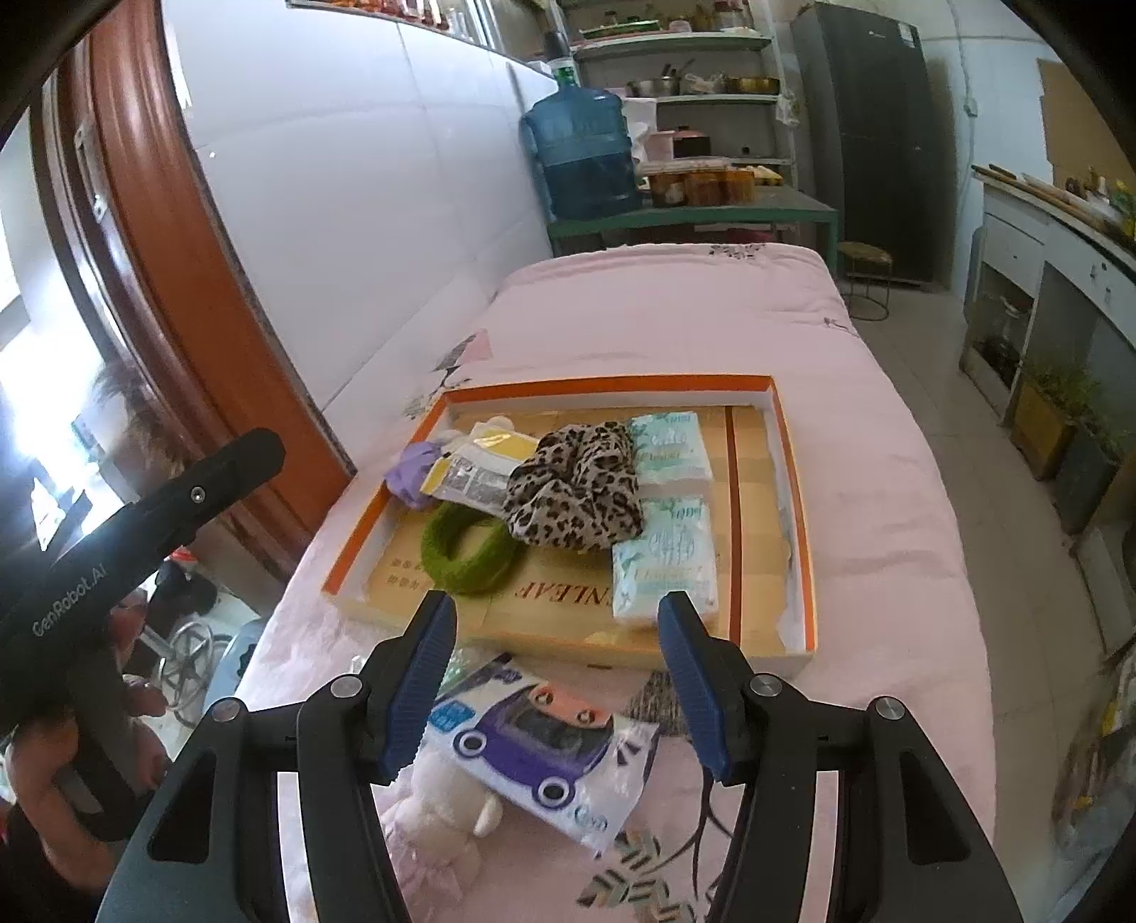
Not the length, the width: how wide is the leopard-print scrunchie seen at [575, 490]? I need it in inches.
about 3.1 inches
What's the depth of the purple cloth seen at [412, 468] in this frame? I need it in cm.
about 31.0 centimetres
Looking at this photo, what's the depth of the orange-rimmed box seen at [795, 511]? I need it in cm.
about 23.5 centimetres
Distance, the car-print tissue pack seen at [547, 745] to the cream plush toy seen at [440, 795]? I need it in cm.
about 5.5 centimetres
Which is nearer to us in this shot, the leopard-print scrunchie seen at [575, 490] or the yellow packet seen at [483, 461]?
the leopard-print scrunchie
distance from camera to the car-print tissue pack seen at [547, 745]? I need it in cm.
about 16.5 centimetres
